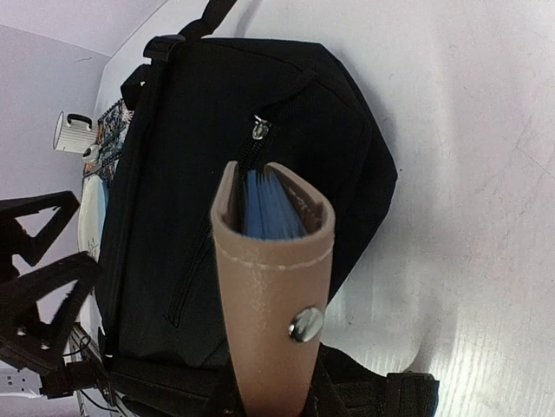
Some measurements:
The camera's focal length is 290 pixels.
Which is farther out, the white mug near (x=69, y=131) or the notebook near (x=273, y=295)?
The white mug.

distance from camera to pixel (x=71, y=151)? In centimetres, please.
Looks like 59.0 centimeters.

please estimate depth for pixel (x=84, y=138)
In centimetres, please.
Roughly 60.3 centimeters from the viewpoint.

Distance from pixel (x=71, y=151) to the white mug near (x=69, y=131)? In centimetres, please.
Estimated: 5.9 centimeters.

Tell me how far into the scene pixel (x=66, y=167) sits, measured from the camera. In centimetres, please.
That's 59.7 centimeters.

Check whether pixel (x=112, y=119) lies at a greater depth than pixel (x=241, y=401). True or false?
True

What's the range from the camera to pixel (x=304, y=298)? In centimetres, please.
Approximately 5.6 centimeters.

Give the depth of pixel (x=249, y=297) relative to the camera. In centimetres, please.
It's about 5.6 centimeters away.

